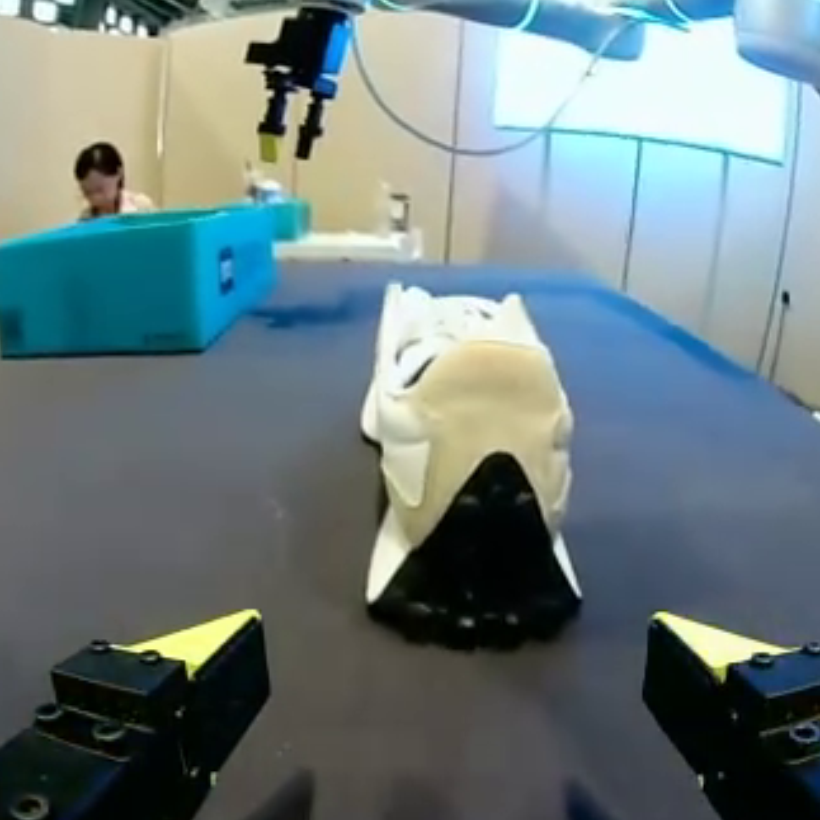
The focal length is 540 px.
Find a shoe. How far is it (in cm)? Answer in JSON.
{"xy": [468, 412], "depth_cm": 18.4}
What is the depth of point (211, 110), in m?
2.247
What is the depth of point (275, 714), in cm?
16.6
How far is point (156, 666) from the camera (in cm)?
7.1
